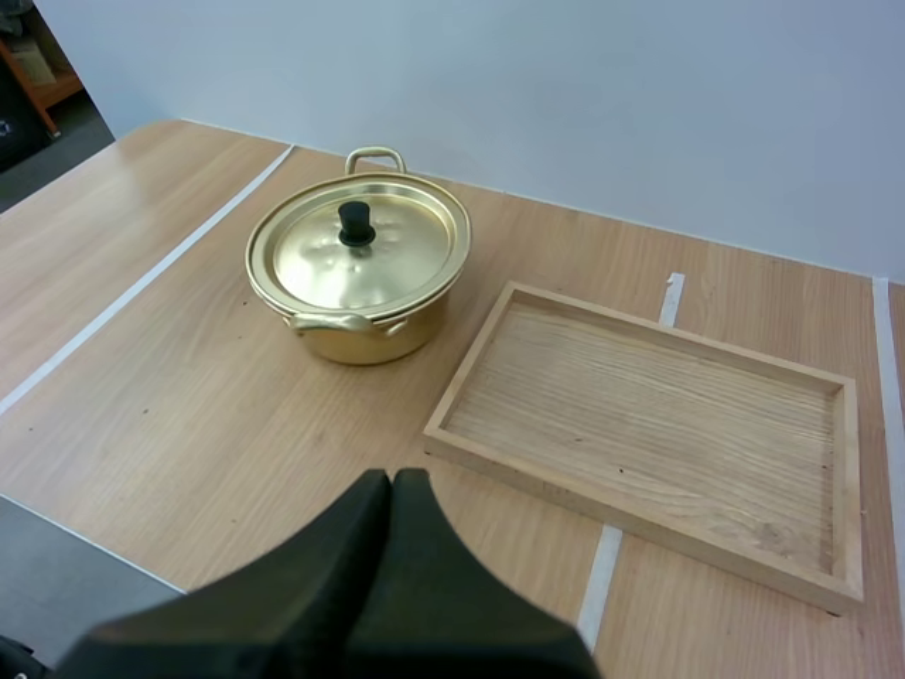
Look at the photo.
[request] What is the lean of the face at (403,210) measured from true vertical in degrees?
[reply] about 82°
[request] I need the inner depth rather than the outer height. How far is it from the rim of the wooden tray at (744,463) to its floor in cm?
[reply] about 1.6 cm
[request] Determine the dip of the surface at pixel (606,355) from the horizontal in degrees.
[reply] about 1°
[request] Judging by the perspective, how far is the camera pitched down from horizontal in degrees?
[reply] about 49°
